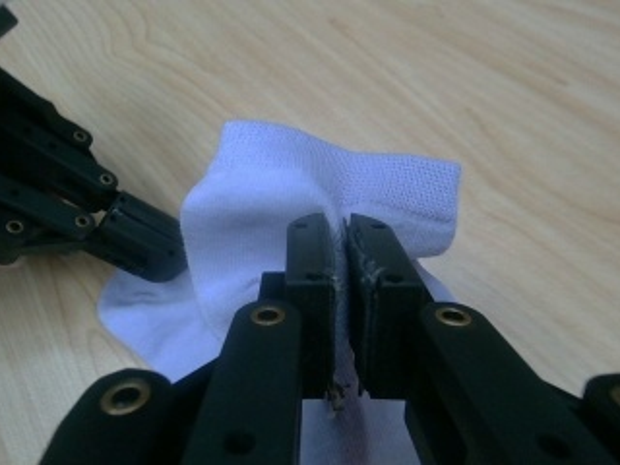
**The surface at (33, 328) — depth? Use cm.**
18.5 cm

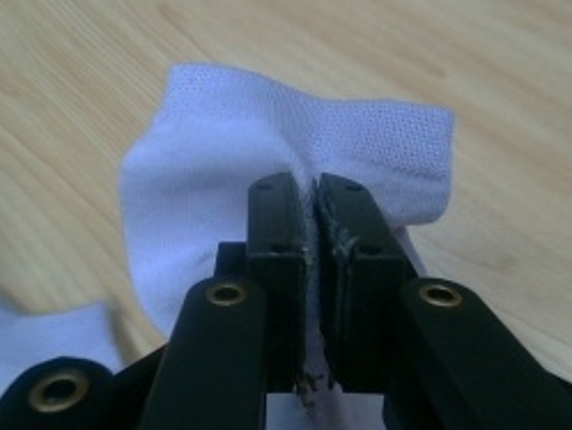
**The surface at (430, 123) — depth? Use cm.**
10.8 cm

